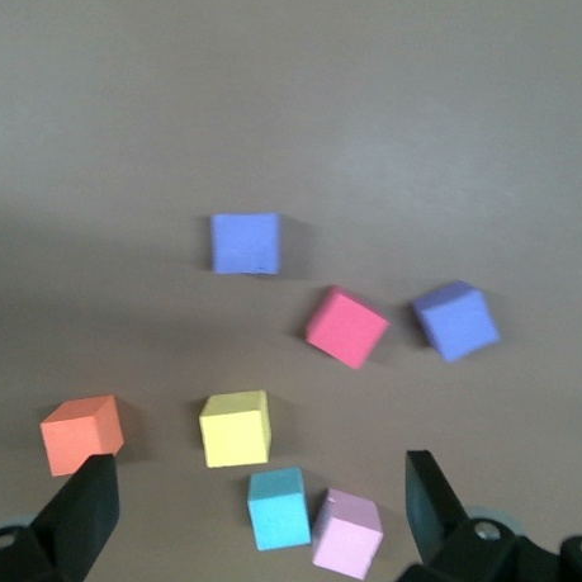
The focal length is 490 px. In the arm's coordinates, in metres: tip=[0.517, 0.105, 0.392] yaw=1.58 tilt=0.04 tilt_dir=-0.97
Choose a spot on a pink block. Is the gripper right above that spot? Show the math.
Pink block: at (345, 534)
Where the gripper would land: (293, 284)
Gap right in the image ≈ 0.055 m
Gap up in the image ≈ -0.271 m
Image right, in the arm's axes = (cos(yaw), sin(yaw)) = (cos(1.58), sin(1.58)) = (-0.009, 1.000)
Image up, in the arm's axes = (-sin(yaw), cos(yaw)) = (-1.000, -0.009)
Move = gap right × image right + gap up × image up = 0.055 × (-0.009, 1.000) + (-0.271) × (-1.000, -0.009) = (0.271, 0.057) m
Target = tip + move = (0.517, 0.105) + (0.271, 0.057) = (0.788, 0.162) m
Length of the move = √(0.271² + 0.057²) = 0.277 m
Lined up (within 0.02 m)? 0.277 ≥ 0.02, so no
